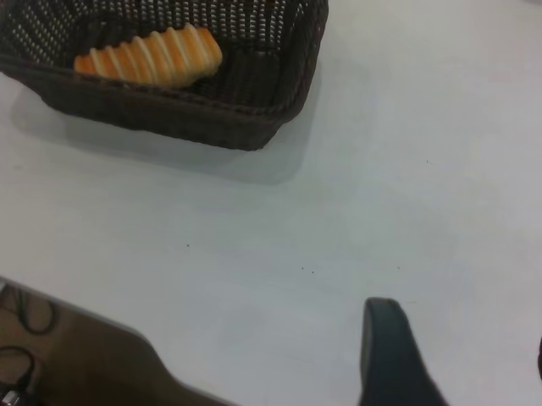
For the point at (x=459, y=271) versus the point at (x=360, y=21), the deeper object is the point at (x=360, y=21).
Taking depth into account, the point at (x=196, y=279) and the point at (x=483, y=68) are 41 centimetres apart.
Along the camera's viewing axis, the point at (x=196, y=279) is 46 centimetres out.
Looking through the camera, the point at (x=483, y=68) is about 60 centimetres away.
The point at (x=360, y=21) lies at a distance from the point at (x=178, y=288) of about 40 centimetres.
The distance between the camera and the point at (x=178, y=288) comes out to 45 centimetres.
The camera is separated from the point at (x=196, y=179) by 51 centimetres.
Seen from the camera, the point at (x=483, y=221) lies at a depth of 50 centimetres.
